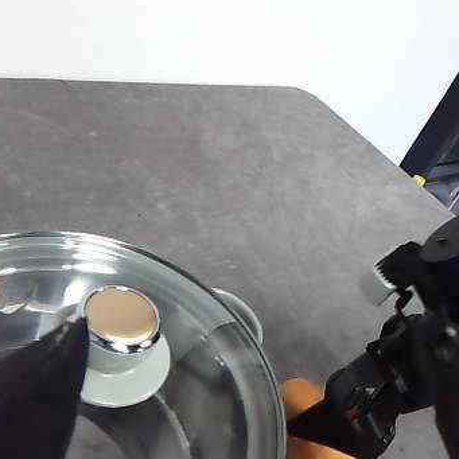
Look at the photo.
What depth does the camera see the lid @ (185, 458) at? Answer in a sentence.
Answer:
The distance from the camera to the lid @ (185, 458) is 430 mm.
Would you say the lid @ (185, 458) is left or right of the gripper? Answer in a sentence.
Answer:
Relative to the end effector, the lid @ (185, 458) falls on the left.
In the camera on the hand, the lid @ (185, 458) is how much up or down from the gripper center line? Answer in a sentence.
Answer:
For the arm to point straight at the lid @ (185, 458), its up/down shift in the gripper's own frame is 242 mm down.
